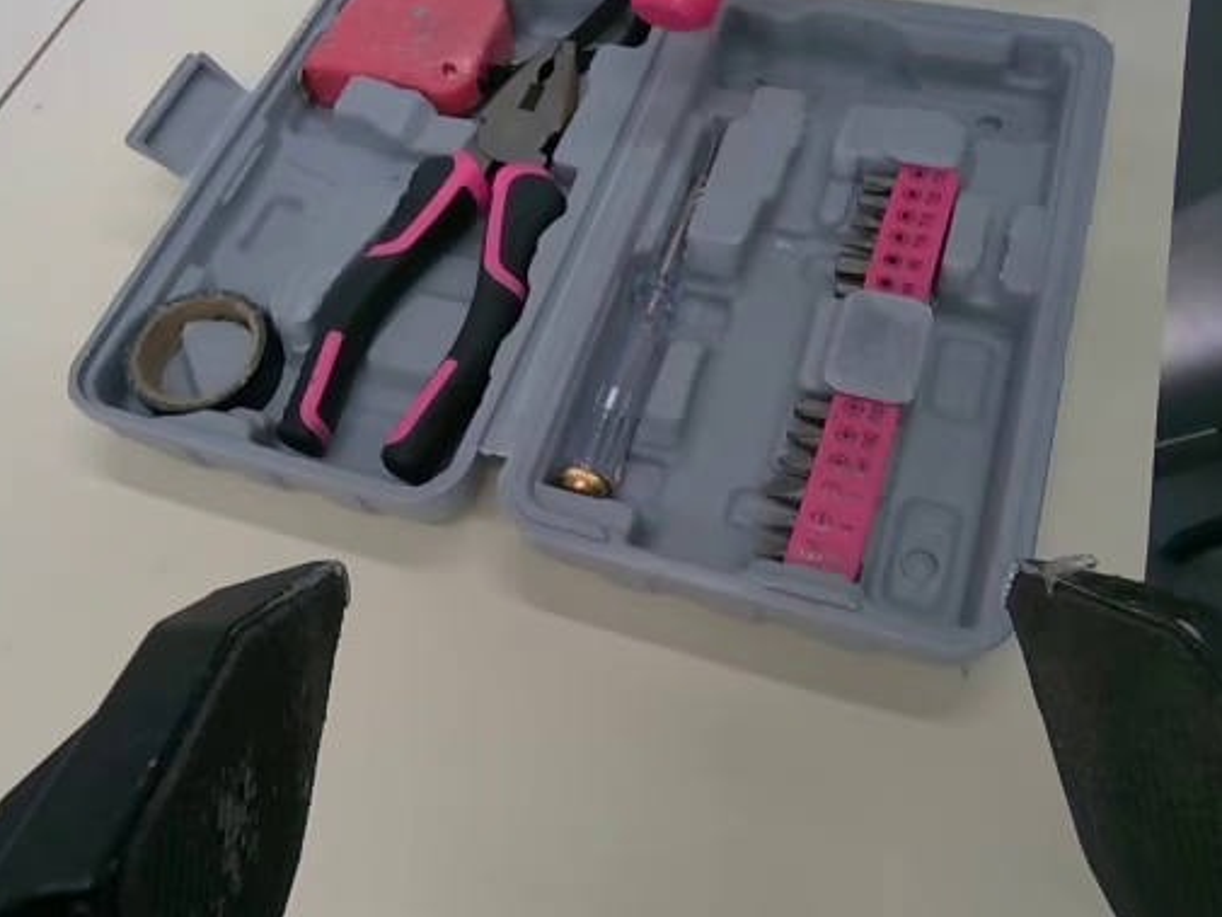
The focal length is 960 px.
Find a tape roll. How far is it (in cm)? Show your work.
Location: (160, 339)
Endpoints: (128, 356), (280, 346)
Span in the image = sqrt((280 - 128)^2 + (356 - 346)^2) = 152 px
Real span ≈ 4.2 cm
Depth = focal length * real span / span in the image = 960 * 4.2 / 152 = 26.5 cm
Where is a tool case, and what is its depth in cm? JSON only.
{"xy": [831, 85], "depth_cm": 28.2}
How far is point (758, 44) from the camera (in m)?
0.290
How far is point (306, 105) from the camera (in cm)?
30.3
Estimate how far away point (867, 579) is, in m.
0.216
